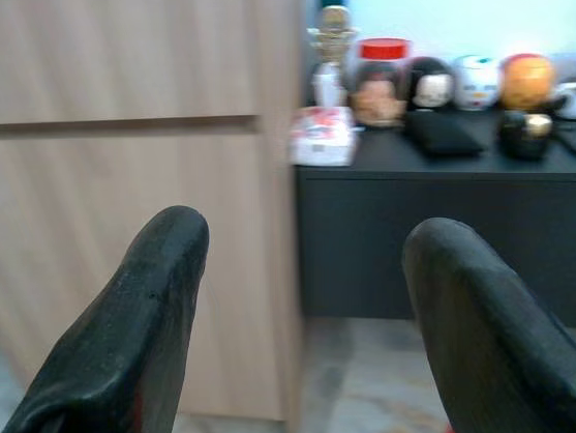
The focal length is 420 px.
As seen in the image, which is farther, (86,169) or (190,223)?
(86,169)

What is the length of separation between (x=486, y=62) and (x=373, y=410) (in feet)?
2.52

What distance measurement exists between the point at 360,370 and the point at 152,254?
995mm

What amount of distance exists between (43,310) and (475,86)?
3.048 feet

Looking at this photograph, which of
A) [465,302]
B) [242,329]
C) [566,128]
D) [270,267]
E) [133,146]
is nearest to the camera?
[465,302]

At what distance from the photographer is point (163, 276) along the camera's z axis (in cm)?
7.1

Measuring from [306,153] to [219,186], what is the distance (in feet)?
0.67

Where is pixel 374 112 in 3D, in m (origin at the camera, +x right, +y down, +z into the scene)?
(0.168, -0.204, 0.831)

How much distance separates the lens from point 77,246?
616 millimetres

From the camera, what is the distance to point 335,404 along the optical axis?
91.7 centimetres

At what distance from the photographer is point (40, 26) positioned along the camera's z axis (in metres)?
0.45

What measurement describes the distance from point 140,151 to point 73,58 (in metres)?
0.12

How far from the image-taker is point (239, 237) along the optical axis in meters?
0.58

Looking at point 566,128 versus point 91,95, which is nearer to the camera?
point 91,95

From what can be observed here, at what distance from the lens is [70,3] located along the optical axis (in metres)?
0.43

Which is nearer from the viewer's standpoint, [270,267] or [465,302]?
[465,302]

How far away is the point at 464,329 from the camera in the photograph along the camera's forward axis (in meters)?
0.08

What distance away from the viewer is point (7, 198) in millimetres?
581

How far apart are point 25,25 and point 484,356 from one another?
549 millimetres

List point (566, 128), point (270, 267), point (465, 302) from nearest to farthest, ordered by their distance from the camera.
point (465, 302)
point (270, 267)
point (566, 128)

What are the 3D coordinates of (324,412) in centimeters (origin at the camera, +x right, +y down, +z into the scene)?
(7.6, 42.3, 90.1)

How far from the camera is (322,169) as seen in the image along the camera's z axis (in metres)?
0.69

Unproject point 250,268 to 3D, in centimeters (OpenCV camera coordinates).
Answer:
(-5.6, 7.5, 60.4)
